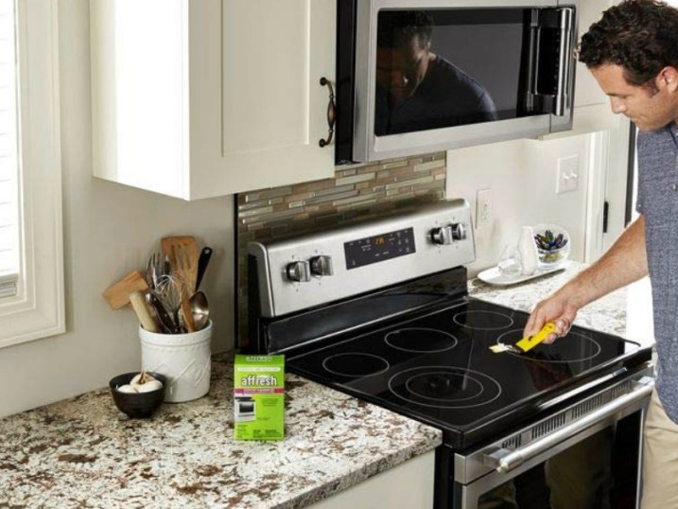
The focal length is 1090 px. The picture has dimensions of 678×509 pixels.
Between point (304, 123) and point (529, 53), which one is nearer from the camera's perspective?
point (304, 123)

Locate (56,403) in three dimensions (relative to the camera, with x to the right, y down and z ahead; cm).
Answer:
(-53, 28, 206)

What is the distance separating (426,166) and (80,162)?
976 mm

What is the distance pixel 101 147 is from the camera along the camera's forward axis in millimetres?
1989

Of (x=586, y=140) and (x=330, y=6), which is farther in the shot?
(x=586, y=140)

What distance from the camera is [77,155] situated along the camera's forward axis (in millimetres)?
1990

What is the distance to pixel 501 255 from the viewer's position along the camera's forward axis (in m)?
2.97

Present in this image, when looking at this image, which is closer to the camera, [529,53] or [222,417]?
[222,417]

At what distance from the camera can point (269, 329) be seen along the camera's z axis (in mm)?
2248

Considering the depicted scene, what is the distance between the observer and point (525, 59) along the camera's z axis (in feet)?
7.96

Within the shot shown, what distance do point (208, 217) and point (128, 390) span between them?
0.44 metres

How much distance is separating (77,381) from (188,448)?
35 cm

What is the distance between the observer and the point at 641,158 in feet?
6.82

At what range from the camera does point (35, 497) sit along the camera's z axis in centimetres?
168

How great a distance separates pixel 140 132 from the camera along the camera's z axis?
1891 mm

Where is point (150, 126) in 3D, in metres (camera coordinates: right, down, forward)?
(-0.32, -0.22, 1.86)

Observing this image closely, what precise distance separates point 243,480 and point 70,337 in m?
0.52

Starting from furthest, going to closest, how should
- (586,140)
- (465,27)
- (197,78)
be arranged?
(586,140) > (465,27) > (197,78)

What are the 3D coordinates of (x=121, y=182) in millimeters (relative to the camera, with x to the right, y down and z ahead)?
(-385, -128, 1958)

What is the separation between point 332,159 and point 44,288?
570mm

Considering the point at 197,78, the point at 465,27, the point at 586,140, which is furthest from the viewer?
the point at 586,140

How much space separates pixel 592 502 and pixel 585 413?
0.77ft

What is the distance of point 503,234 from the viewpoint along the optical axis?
2988 millimetres
